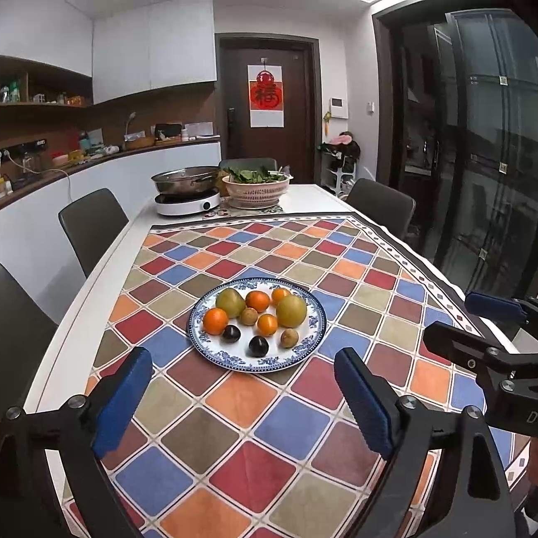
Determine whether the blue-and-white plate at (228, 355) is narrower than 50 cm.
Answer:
Yes
